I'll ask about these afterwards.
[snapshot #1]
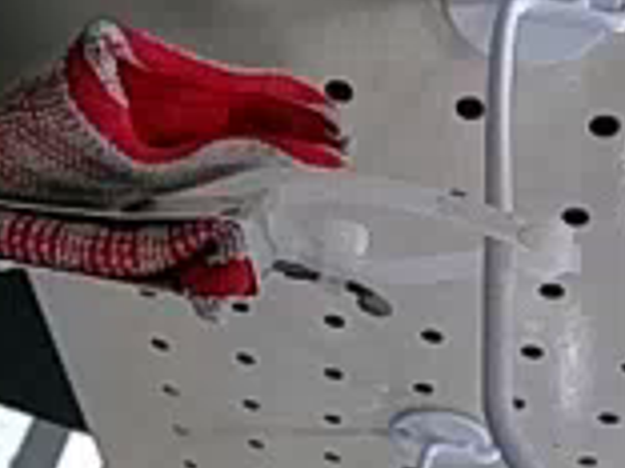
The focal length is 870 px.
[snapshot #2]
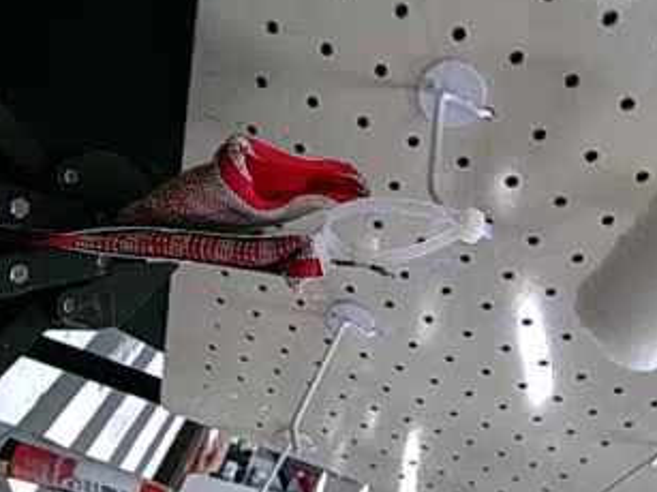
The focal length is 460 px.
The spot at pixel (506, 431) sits 14.3 inches from the camera.
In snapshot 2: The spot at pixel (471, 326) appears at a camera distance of 12.1 inches.
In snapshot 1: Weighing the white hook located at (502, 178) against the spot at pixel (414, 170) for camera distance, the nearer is the white hook located at (502, 178).
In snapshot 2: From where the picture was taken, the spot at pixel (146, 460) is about 59.6 inches away.
